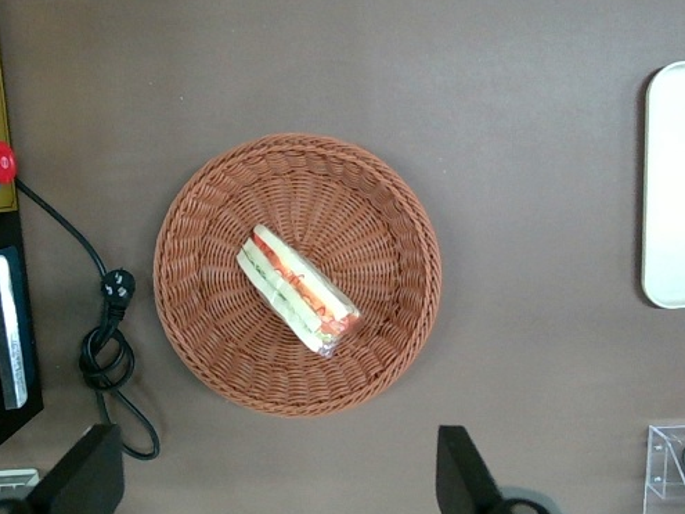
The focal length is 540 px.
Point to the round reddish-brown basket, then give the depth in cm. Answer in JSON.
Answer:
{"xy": [204, 324], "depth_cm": 58.2}

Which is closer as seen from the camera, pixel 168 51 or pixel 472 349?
pixel 168 51

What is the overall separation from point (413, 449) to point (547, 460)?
0.532 feet

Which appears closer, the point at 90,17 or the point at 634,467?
the point at 90,17

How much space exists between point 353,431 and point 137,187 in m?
0.372

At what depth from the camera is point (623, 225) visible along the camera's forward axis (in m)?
0.603

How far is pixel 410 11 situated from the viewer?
0.560m

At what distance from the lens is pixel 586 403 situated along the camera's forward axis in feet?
2.086

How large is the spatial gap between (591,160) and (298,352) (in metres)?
0.384

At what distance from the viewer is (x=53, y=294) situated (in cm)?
59.3

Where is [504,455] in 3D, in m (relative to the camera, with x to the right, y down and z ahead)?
(0.193, 0.236, 0.643)

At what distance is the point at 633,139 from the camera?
58.8cm

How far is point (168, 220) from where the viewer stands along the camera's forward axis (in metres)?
0.531

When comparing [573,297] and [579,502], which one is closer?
[573,297]

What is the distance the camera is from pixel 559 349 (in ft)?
2.047

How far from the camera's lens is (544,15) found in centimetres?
56.5

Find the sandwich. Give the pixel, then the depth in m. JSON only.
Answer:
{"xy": [298, 291], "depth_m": 0.503}

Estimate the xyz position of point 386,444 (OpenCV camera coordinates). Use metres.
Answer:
(0.052, 0.222, 0.636)

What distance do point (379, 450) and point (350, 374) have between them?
0.121 metres
